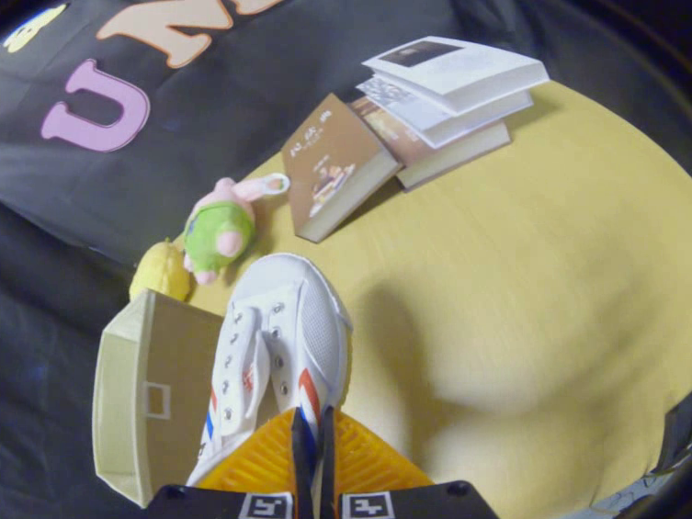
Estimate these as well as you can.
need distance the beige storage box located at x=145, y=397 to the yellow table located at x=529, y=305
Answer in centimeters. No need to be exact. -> 36 cm
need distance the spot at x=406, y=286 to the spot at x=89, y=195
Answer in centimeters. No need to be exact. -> 92 cm
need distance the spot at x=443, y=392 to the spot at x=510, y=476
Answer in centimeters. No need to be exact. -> 12 cm
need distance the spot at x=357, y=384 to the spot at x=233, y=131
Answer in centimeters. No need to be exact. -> 71 cm
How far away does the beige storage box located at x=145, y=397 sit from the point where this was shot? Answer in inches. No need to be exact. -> 8 in
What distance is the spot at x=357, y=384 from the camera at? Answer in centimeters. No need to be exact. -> 28 cm
